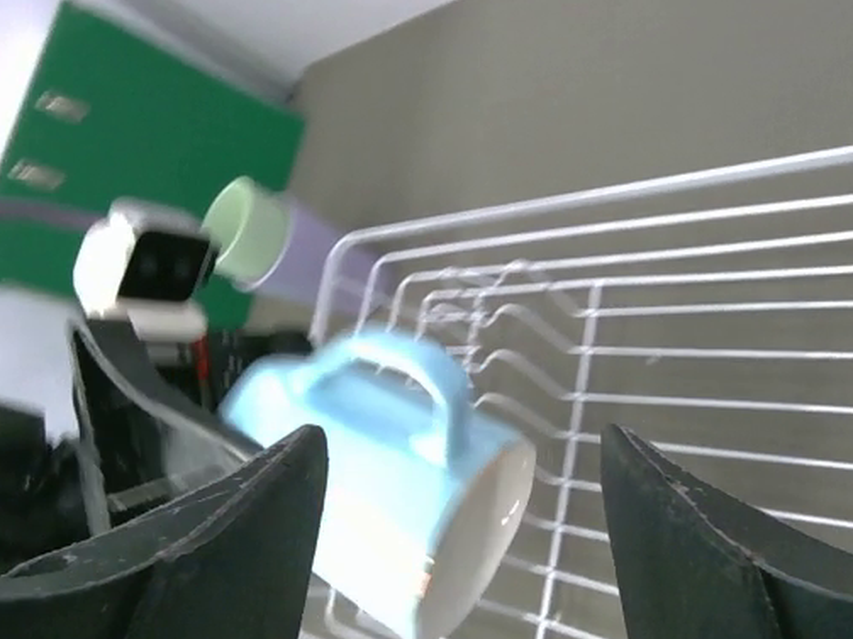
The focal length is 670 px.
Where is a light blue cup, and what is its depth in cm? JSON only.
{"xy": [429, 487], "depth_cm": 21.0}
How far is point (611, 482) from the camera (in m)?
0.137
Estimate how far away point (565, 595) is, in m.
0.442
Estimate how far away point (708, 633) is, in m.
0.081
